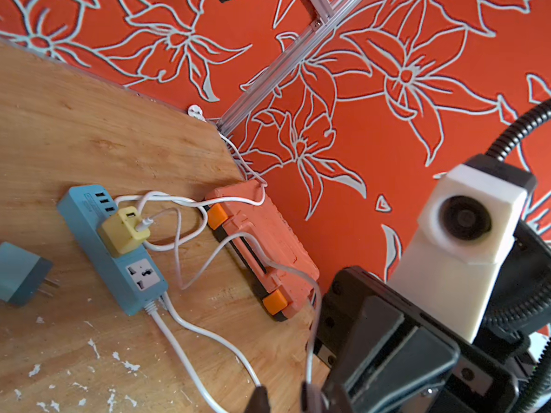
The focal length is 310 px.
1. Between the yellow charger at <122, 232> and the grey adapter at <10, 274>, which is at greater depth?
yellow charger
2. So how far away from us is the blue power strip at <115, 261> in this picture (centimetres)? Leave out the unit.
37
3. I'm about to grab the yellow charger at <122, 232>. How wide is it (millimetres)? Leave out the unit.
51
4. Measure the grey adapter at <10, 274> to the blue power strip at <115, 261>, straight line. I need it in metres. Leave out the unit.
0.10
